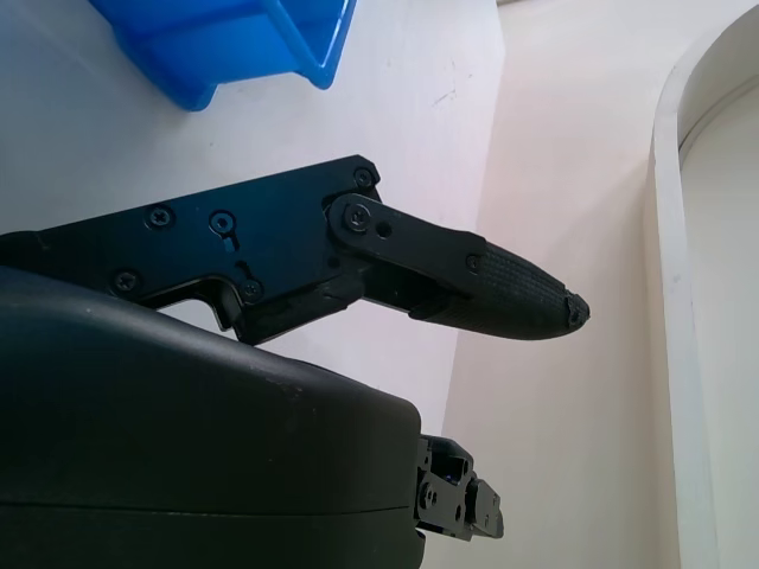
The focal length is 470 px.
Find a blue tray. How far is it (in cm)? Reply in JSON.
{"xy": [224, 42], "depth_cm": 16.2}
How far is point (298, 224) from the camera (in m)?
0.086
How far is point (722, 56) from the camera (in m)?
0.698
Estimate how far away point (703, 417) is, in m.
0.471
